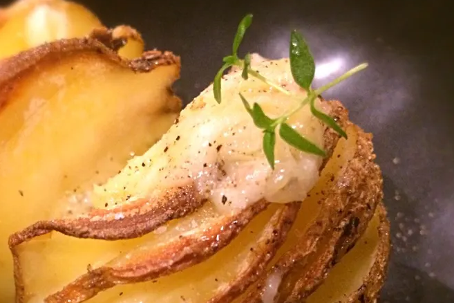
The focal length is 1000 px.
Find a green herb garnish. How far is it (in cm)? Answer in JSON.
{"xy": [300, 78], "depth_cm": 13.0}
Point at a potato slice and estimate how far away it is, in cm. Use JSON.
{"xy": [44, 147], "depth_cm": 16.2}
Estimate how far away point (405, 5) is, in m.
0.178
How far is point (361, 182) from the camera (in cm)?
13.9
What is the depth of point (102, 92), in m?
0.164
